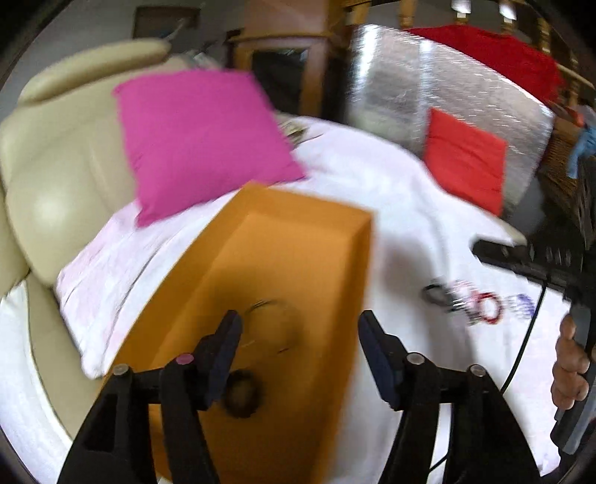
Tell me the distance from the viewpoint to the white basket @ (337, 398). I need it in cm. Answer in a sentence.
I can't spot any white basket.
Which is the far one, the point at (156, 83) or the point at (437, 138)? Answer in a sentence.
When the point at (156, 83) and the point at (437, 138) are compared by camera distance, the farther is the point at (437, 138).
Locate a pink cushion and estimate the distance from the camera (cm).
(200, 142), 36.0cm
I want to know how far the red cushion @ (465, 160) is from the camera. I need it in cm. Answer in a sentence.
From the lens, the red cushion @ (465, 160) is about 66.2cm away.
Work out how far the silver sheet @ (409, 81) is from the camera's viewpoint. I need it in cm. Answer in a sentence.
The camera depth at the silver sheet @ (409, 81) is 68.6cm.
